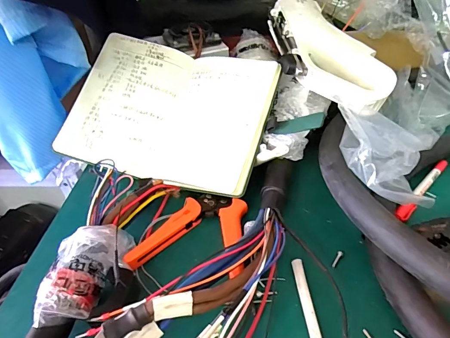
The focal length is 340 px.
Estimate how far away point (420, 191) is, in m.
0.42
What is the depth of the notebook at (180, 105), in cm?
48.4
